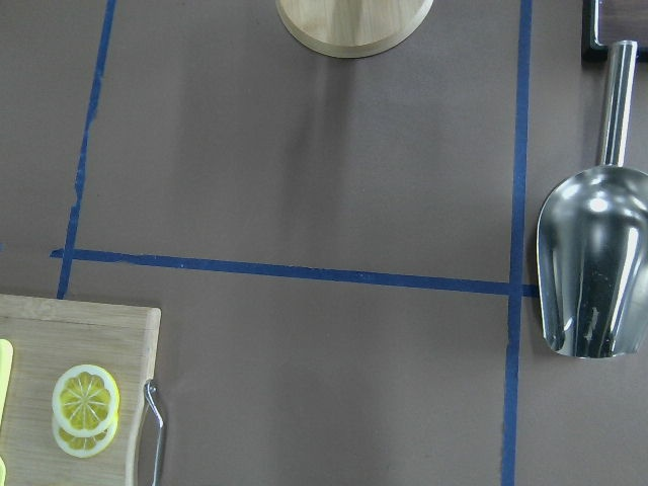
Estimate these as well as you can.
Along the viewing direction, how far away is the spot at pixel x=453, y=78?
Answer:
0.419 m
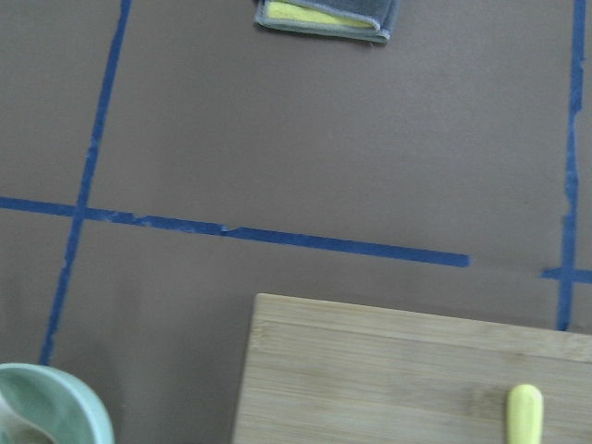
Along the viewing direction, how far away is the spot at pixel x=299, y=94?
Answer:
0.370 m
